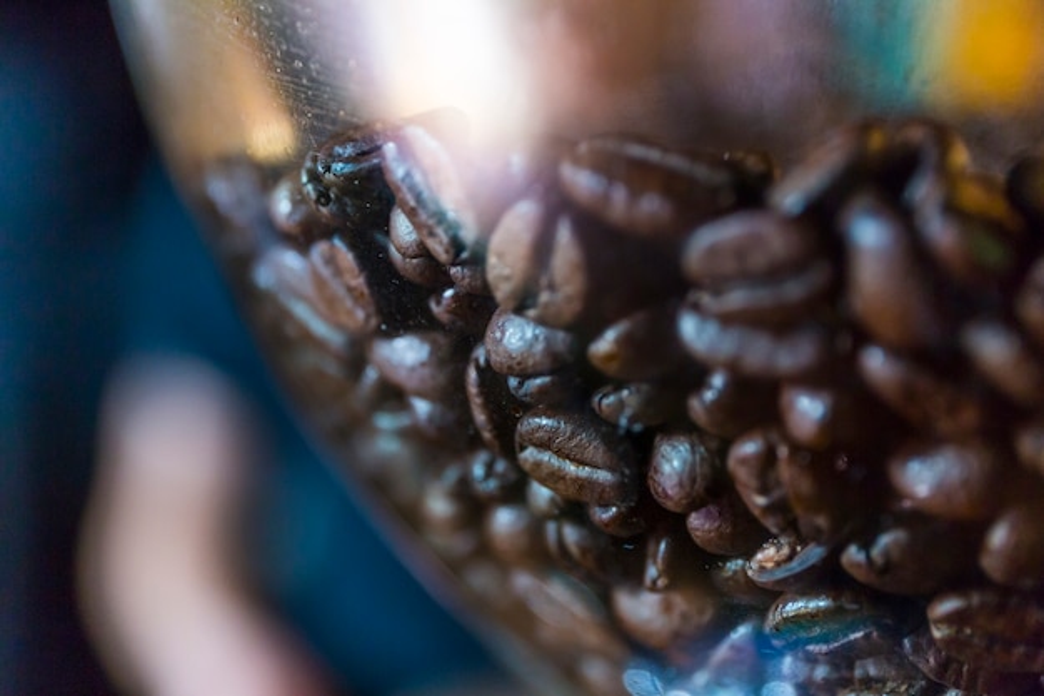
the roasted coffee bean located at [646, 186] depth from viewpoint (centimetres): 9.7
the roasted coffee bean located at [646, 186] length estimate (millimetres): 12
